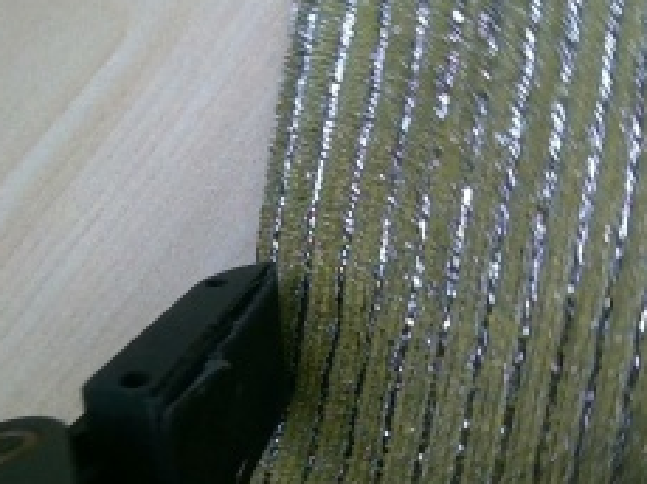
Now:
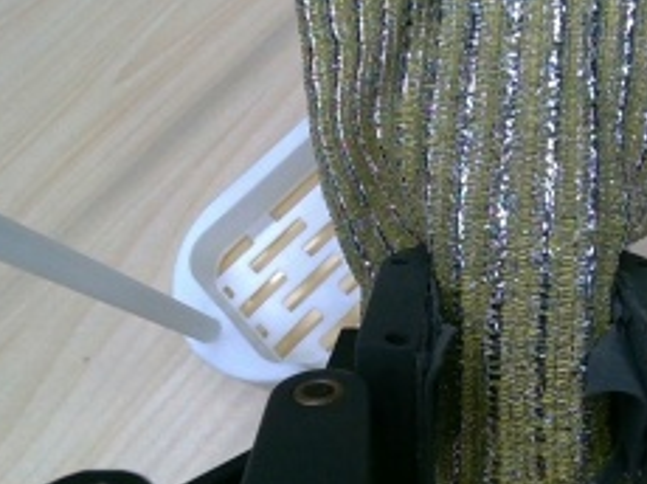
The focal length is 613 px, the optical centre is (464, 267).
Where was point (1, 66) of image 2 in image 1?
out of view
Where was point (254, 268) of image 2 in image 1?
out of view
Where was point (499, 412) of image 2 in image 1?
moved
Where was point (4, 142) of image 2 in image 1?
out of view
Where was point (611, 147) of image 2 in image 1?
moved
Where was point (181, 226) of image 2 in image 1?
out of view
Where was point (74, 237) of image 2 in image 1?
out of view
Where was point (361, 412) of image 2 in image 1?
on the gripper
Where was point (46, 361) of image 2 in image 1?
out of view
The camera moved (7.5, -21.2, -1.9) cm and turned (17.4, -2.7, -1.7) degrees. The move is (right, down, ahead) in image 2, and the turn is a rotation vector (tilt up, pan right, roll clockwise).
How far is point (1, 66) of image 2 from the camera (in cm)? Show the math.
Same point in image 1: out of view, so can't triangulate
Depth by eye ≈ 25.0 cm
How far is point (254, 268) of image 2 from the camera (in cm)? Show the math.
Same point in image 1: out of view, so can't triangulate
Depth by eye ≈ 19.1 cm
